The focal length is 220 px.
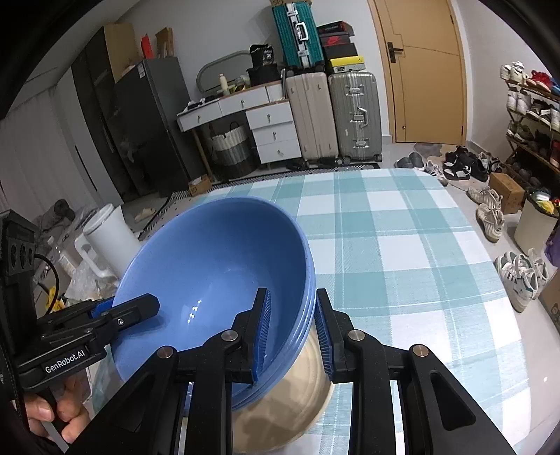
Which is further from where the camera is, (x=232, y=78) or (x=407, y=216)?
(x=232, y=78)

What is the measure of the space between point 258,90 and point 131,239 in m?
1.580

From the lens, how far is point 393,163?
174.3 cm

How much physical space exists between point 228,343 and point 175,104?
2626mm

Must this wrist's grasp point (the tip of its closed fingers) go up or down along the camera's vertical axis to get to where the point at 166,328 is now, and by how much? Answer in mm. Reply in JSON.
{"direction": "down", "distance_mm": 45}

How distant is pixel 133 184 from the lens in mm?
2460

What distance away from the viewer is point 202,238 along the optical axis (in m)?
0.202

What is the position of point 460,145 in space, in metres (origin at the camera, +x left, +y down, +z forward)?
(-2.223, -1.244, 1.924)

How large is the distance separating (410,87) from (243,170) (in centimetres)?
209.9

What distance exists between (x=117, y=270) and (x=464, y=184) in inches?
86.61

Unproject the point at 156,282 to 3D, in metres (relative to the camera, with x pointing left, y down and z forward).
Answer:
(0.129, 0.041, 0.175)

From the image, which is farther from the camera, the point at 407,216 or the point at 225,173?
the point at 225,173

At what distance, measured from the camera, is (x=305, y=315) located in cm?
10.1

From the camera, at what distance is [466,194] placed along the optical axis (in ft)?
3.879

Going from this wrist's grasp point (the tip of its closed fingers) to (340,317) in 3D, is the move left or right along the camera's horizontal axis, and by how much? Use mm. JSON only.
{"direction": "right", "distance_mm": 21}

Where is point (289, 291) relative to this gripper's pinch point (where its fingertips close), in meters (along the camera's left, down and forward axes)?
(0.002, 0.001, 0.025)

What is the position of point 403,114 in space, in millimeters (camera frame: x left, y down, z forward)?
(-1301, -1438, 1896)

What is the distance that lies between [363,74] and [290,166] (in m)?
1.126

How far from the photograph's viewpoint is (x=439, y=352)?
20.4 centimetres

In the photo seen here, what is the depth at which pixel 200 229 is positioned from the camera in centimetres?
20.0

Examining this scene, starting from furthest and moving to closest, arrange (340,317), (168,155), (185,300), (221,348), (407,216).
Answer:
(168,155), (407,216), (185,300), (340,317), (221,348)

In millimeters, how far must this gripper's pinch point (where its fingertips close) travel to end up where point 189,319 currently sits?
117

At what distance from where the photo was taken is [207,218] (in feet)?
0.653

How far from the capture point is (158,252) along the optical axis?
18.1cm

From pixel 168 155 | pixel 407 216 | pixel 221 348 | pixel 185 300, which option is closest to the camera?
pixel 221 348

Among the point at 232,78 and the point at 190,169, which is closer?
the point at 232,78

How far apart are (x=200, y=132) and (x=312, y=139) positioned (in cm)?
128.2
